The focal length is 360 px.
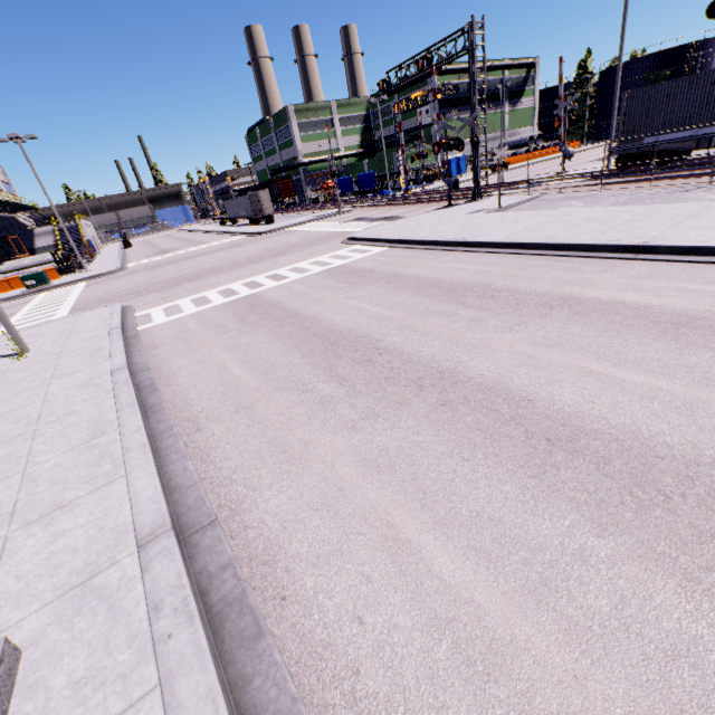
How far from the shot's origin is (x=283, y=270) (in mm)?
16062

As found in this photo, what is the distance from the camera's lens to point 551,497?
3.48 meters

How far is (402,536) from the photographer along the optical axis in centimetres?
341

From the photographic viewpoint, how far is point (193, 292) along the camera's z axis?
615 inches

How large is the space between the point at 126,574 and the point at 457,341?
5801mm

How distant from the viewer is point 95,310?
14867 millimetres

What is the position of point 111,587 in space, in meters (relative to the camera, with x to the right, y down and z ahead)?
(-2.22, 2.07, 3.22)

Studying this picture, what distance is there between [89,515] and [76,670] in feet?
5.94

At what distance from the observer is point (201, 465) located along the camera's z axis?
4.94 metres

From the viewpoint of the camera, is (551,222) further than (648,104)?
No

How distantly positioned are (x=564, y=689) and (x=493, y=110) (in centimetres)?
7493

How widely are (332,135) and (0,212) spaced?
163 feet

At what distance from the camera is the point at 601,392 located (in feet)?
15.4

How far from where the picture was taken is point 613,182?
17875 mm

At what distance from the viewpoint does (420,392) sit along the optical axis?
18.0ft

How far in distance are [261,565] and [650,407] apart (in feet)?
15.6

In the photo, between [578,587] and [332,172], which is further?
[332,172]

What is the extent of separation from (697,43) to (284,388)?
96.0 meters

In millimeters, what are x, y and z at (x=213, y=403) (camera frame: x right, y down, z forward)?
(-2576, 832, 6414)

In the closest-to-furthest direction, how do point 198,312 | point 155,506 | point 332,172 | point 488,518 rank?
point 488,518, point 155,506, point 198,312, point 332,172

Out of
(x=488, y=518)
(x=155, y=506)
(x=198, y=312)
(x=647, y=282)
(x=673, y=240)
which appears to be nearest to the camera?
(x=488, y=518)

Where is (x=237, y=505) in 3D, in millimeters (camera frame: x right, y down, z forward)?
(-1398, 1723, 4160)

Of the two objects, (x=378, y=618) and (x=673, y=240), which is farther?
(x=673, y=240)
